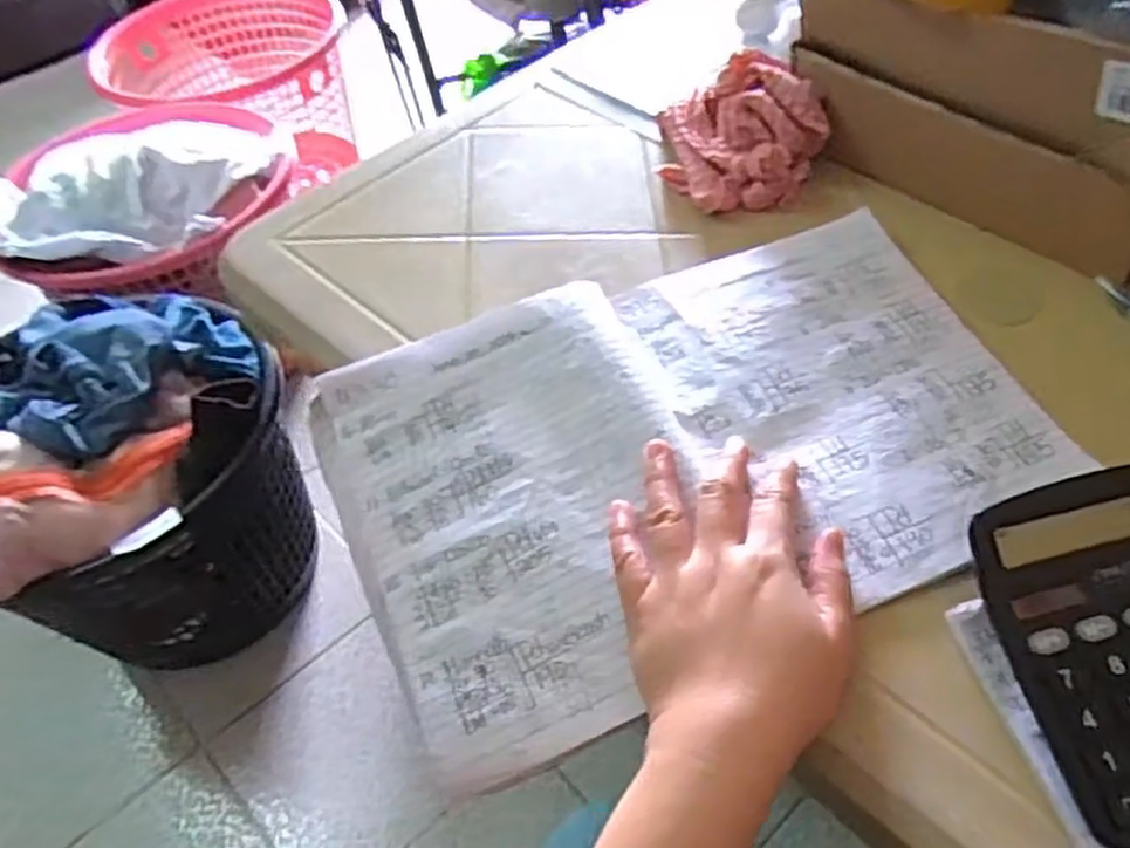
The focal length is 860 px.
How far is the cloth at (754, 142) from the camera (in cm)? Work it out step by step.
Edge pixels: (657, 124), (830, 124)
Physical size ≈ 12.1 cm
Size in the image = 830 - 657 = 173 px
Depth = focal length × physical size / size in the image = 860 × 12.1 / 173 = 60.2 cm
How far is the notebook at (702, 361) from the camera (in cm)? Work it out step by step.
Edge pixels: (377, 630), (1022, 385)
Physical size ≈ 37.0 cm
Size in the image = √((1022 - 377)² + (630 - 385)²) = 690 px
Depth = focal length × physical size / size in the image = 860 × 37.0 / 690 = 46.1 cm
